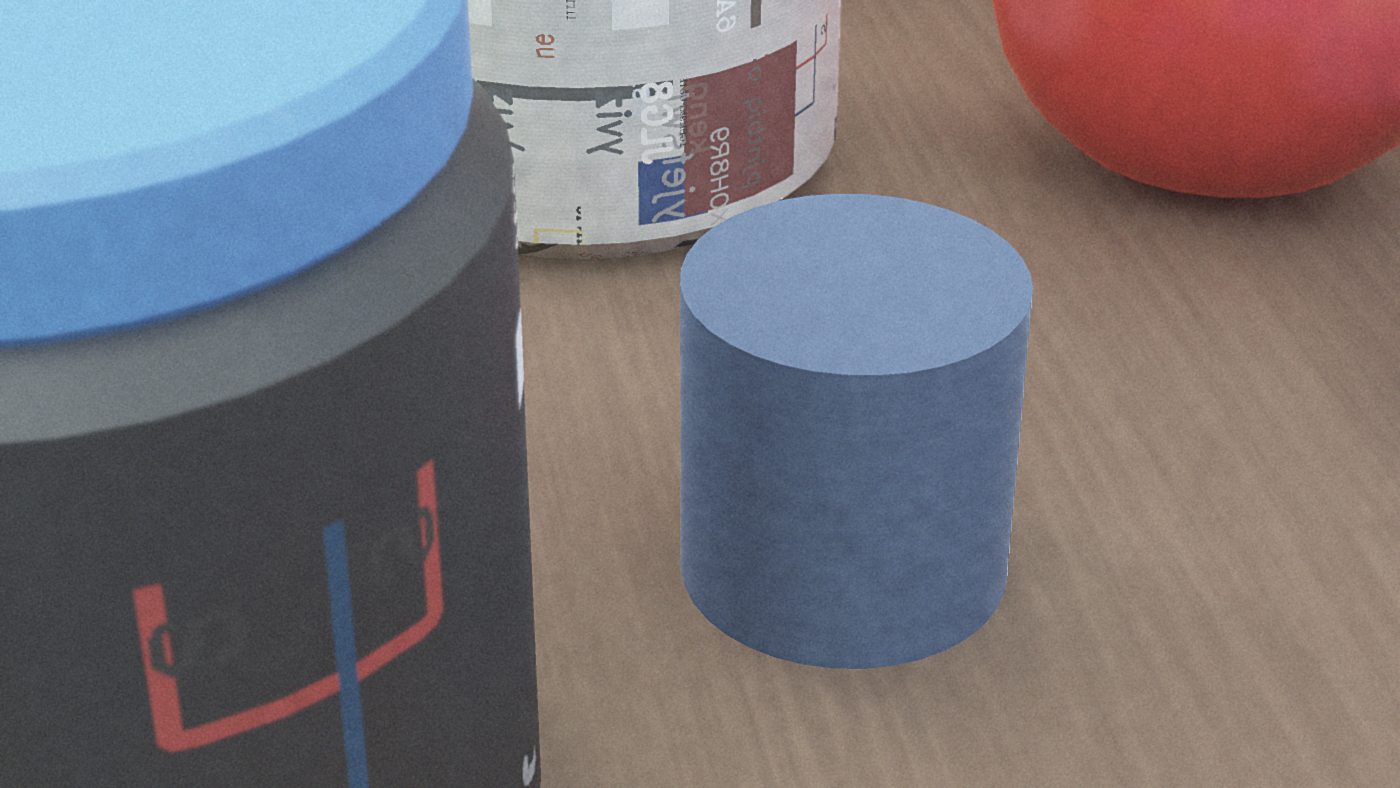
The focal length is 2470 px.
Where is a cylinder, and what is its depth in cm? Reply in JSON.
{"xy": [850, 426], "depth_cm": 27.1}
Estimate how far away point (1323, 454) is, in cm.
32.7
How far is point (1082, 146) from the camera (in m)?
0.38
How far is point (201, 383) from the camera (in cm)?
19.1
